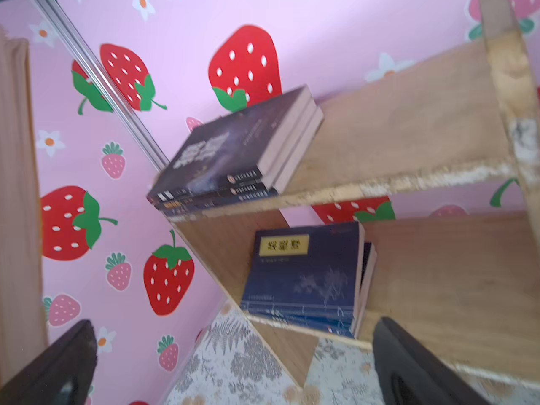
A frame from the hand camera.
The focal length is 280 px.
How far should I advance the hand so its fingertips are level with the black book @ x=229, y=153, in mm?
Looks like 231mm.
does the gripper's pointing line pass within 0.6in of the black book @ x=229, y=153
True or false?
False
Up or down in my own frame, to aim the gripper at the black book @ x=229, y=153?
Move down.
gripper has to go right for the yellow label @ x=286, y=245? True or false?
True
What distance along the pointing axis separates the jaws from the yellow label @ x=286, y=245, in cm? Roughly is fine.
31cm ahead.
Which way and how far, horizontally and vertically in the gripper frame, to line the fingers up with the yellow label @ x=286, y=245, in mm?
Move 82mm right and 217mm down.
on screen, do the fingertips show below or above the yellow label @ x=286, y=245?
In the shot, the fingertips are below the yellow label @ x=286, y=245.
